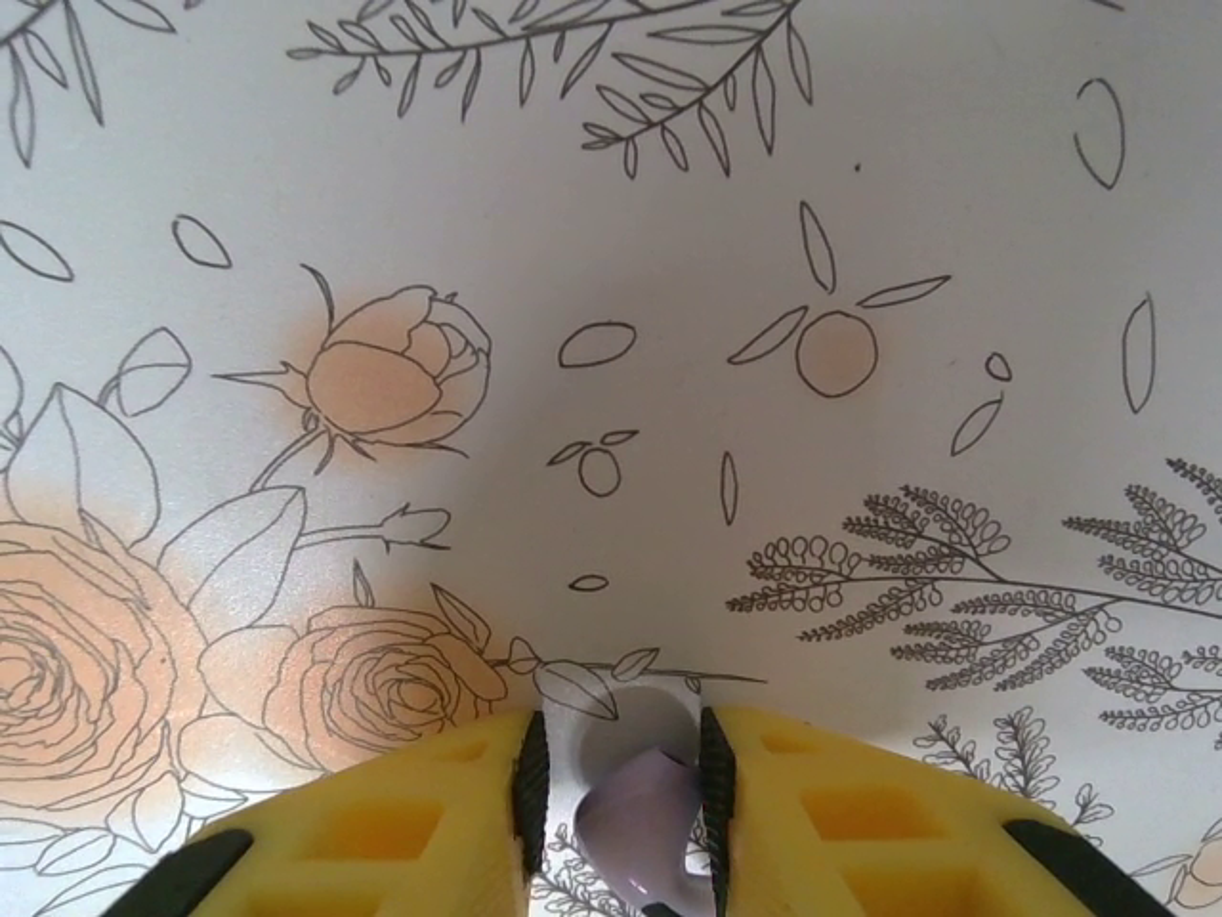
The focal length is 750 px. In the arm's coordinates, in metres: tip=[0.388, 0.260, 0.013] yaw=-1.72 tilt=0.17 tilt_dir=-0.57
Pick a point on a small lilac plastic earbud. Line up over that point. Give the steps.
Small lilac plastic earbud: pixel (634, 822)
Where the gripper would land: (626, 742)
Offset right in the picture ≈ 0.000 m
Offset up in the picture ≈ -0.008 m
Picture right, in the arm's axes = (cos(yaw), sin(yaw)) = (cos(-1.72), sin(-1.72)) = (-0.149, -0.989)
Picture up, in the arm's axes = (-sin(yaw), cos(yaw)) = (0.989, -0.149)
Move = offset right × picture right + offset up × picture up = 0.000 × (-0.149, -0.989) + (-0.008) × (0.989, -0.149) = (-0.008, 0.001) m
Goal = tip + move = (0.388, 0.260) + (-0.008, 0.001) = (0.380, 0.261) m
Length of the move = √((-0.008)² + 0.001²) = 0.008 m
Lined up before the move (within 0.02 m)? 0.008 < 0.02, so yes
